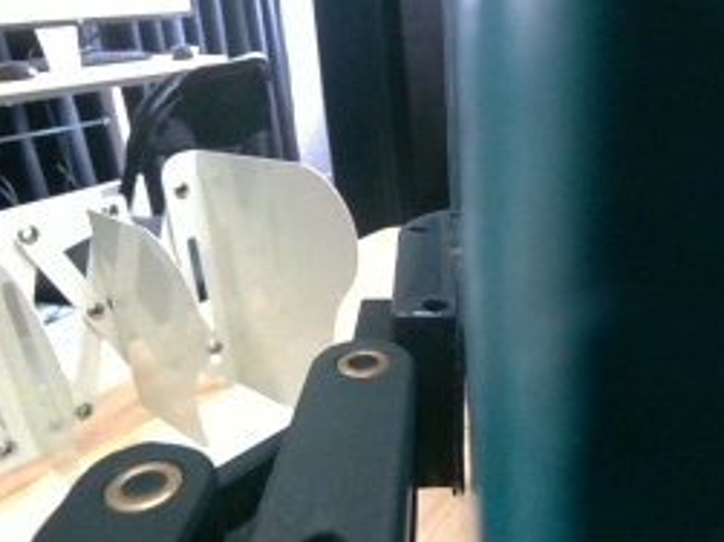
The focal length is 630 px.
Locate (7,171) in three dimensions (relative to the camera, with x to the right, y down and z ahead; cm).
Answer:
(-99.7, -28.5, 186.4)

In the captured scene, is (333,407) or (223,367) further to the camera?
(223,367)

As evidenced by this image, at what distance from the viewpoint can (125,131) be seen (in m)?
1.822

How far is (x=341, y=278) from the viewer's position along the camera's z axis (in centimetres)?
34.2

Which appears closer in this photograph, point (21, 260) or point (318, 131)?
point (21, 260)

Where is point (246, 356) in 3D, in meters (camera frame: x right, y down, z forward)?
(-0.077, 0.058, 0.441)

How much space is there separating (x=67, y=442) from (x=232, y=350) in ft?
0.454

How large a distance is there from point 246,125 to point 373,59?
0.458 meters

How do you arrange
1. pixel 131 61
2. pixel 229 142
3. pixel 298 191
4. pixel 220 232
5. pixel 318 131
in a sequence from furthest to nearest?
pixel 318 131 → pixel 131 61 → pixel 229 142 → pixel 220 232 → pixel 298 191

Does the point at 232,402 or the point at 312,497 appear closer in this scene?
the point at 312,497

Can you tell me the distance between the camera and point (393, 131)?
155.1 cm

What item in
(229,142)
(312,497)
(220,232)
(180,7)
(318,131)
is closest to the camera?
(312,497)

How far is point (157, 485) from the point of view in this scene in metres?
0.067

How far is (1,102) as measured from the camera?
4.368ft

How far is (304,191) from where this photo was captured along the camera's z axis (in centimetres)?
33.7

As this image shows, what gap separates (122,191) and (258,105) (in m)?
0.347

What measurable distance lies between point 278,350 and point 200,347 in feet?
0.290

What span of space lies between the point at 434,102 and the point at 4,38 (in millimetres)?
1101

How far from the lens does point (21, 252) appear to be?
0.348 meters

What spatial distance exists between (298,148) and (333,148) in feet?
3.569

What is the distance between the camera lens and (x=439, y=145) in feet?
5.441

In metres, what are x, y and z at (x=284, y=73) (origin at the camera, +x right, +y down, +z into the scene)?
(-0.300, -0.778, 2.468)

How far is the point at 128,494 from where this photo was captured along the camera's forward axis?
0.215ft
